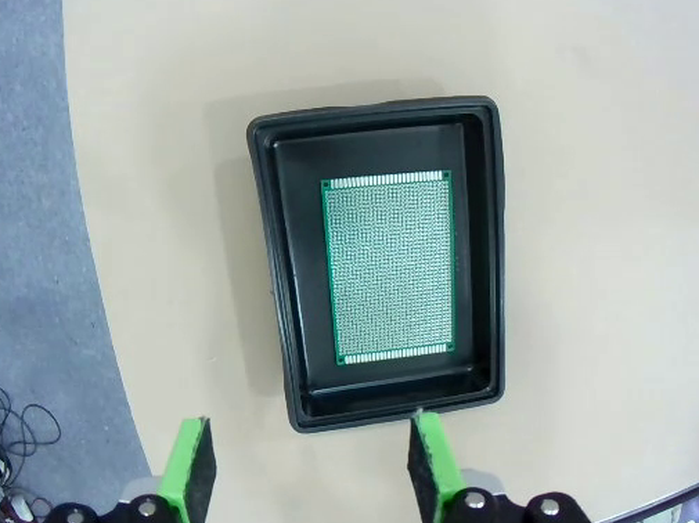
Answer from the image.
the flat BCB est. width - 8.0 cm
the flat BCB overall length - 11.8 cm
depth to the flat BCB - 30.3 cm
